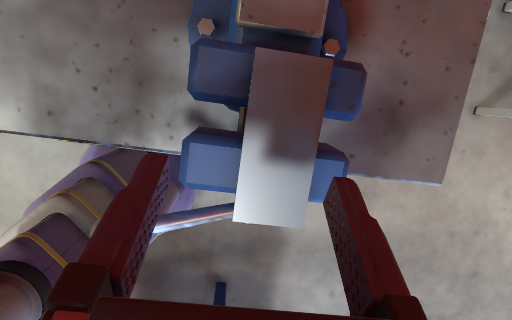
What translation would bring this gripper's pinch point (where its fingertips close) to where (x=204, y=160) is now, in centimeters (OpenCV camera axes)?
(-3.3, -0.8, 7.4)

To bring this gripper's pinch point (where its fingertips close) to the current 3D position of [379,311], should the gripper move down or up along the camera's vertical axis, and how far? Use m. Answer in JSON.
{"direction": "down", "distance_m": 0.035}

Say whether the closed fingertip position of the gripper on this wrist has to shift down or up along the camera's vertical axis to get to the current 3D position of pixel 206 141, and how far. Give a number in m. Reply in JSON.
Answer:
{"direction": "up", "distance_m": 0.021}

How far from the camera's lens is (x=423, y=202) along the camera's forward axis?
1353 mm

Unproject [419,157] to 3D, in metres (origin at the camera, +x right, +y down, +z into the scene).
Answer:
(0.204, -0.003, 0.373)

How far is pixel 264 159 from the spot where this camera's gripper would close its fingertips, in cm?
7.1

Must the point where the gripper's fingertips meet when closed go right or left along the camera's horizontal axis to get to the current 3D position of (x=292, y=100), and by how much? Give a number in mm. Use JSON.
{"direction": "right", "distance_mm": 26}

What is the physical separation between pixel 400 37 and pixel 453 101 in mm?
103

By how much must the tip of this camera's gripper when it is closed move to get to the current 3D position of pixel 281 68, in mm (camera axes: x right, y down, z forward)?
(18, -66, 59)

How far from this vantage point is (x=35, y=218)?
23.35 inches

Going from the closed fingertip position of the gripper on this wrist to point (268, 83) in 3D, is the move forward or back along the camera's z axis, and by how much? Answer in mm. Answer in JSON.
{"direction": "forward", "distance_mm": 60}

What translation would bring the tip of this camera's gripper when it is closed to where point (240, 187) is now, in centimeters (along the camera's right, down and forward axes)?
(-0.8, 1.0, 7.3)

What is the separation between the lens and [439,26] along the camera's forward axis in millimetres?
341

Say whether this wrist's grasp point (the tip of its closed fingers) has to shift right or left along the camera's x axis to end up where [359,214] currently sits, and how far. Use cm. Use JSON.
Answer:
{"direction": "right", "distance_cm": 4.0}

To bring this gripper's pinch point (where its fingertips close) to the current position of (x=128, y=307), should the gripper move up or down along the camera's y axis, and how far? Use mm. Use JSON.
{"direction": "down", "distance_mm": 22}

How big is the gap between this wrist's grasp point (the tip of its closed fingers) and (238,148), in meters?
0.08

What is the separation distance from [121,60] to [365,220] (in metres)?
0.32

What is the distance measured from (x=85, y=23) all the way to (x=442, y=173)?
0.45m

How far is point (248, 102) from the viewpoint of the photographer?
0.629 feet

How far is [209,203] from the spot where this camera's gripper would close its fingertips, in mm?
1188
